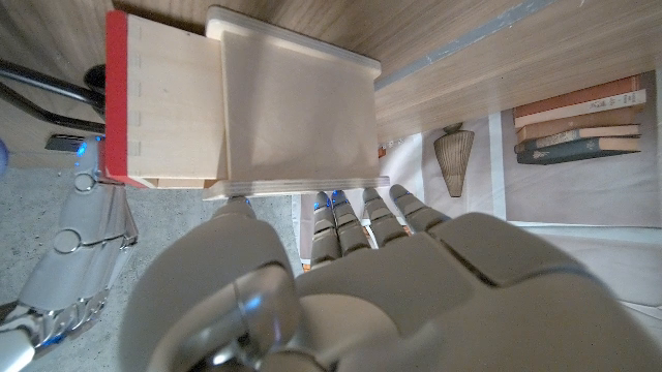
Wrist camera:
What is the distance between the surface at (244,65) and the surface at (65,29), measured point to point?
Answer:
0.106 meters
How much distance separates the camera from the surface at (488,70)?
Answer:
0.206 meters
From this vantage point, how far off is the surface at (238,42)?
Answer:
0.131 meters
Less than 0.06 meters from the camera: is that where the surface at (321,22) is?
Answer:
No
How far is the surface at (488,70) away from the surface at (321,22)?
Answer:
0.163 meters
